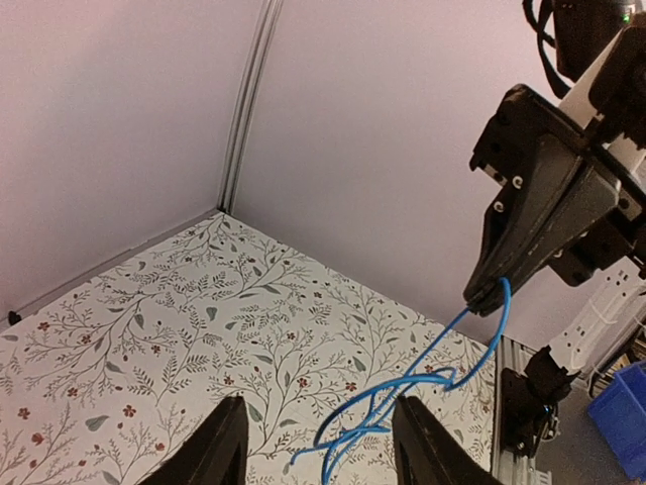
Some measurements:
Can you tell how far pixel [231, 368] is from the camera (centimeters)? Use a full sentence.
The range from the camera to pixel [231, 368] is 45.3 cm.

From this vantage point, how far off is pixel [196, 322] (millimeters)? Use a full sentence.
The distance between the lens and pixel [196, 322] is 503 mm.

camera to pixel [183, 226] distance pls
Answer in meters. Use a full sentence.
Relative to the camera, pixel [183, 226] sits at a depth of 0.710 m.

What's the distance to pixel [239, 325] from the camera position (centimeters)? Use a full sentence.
The camera is separated from pixel [239, 325] by 52.7 cm.

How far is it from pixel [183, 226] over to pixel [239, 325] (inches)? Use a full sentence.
From pixel [183, 226] to pixel [239, 325] it is 11.7 in.

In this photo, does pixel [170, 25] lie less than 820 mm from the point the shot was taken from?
Yes

